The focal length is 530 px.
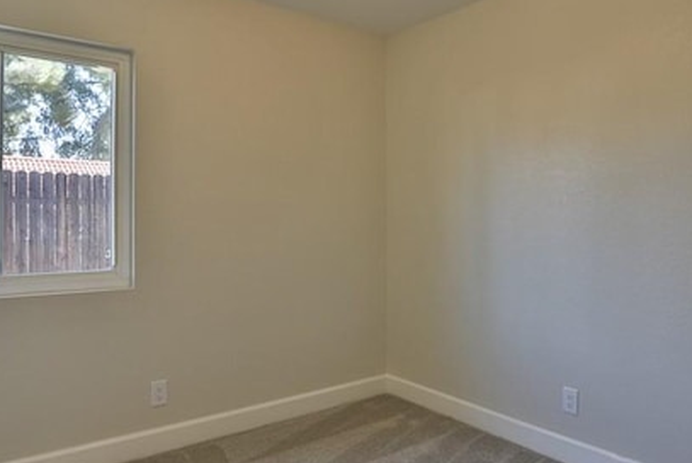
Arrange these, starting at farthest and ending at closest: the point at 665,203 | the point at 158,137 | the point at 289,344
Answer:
the point at 289,344
the point at 158,137
the point at 665,203

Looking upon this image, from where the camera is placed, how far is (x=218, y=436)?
113 inches

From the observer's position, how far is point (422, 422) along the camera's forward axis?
308 centimetres

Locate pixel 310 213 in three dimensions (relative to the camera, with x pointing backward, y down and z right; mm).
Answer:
(-3223, -110, -216)

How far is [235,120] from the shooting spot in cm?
290

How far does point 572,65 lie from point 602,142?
0.41m

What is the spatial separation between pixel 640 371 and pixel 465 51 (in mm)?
1879

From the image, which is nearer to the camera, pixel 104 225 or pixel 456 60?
pixel 104 225

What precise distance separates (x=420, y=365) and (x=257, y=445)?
1.14 metres

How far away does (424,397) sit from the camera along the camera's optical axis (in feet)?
11.0

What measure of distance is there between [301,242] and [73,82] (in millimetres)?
1454

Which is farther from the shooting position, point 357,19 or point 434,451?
point 357,19

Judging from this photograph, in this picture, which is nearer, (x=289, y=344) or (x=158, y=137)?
(x=158, y=137)

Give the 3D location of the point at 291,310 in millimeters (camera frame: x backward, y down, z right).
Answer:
(-3173, 465, -321)

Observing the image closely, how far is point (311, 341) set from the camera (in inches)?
129

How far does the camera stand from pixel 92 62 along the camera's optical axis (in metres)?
2.52

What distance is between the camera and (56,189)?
8.06 ft

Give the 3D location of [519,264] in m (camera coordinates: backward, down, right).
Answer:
(-2.80, 0.17, 0.91)

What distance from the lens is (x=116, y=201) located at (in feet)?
8.52

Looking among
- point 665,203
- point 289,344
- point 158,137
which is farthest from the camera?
point 289,344

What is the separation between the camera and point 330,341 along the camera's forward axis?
3.35 metres

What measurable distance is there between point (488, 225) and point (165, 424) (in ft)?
6.52

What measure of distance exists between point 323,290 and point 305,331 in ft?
0.89
